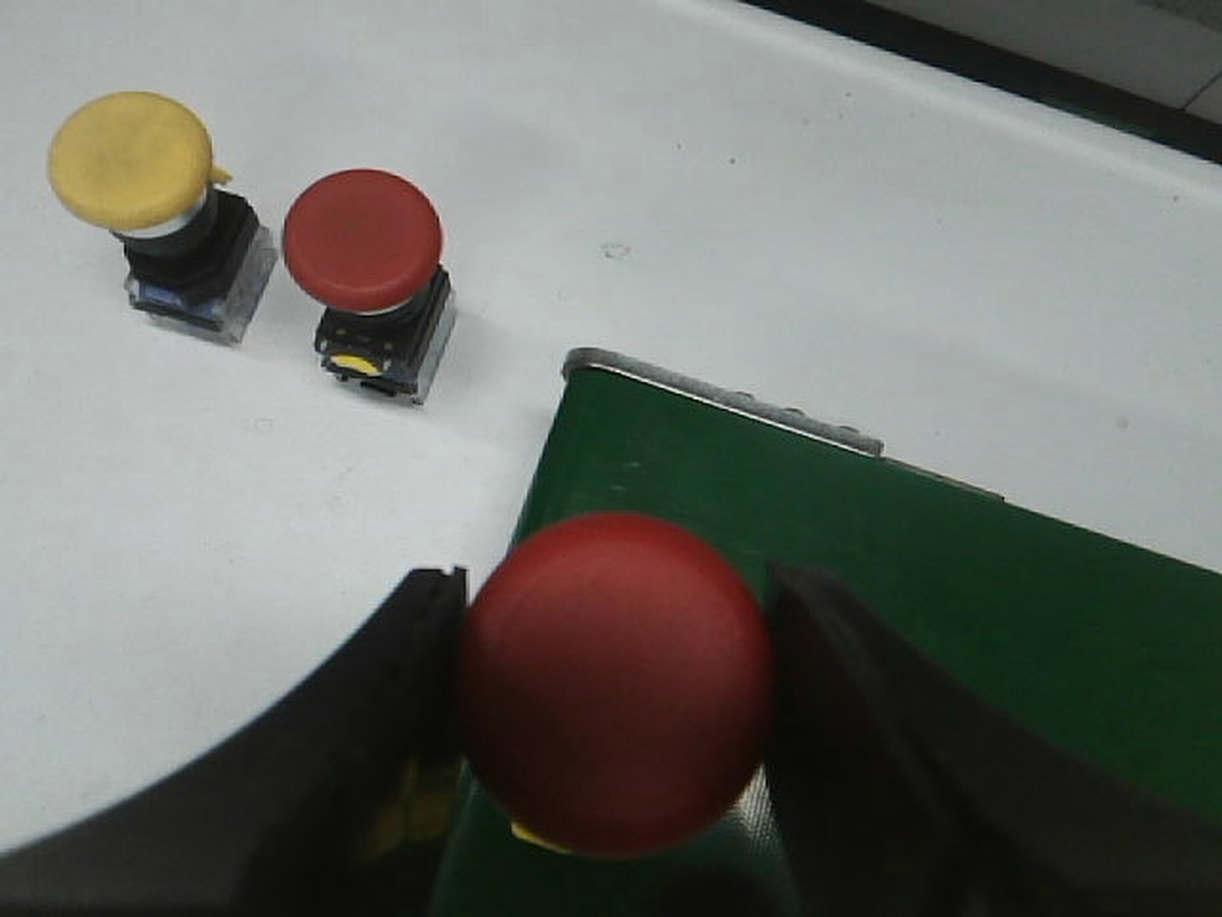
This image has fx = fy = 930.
**Quick one: is the loose yellow button @ (144, 191) under 70 mm wide? (Y/N)**
Y

**How far do you reckon the loose yellow button @ (144, 191) is from the loose red button @ (369, 268)?**
I'd say 57 mm.

**which one closer to camera, the white table @ (764, 191) or the loose yellow button @ (144, 191)?**
The loose yellow button, by the look of it.

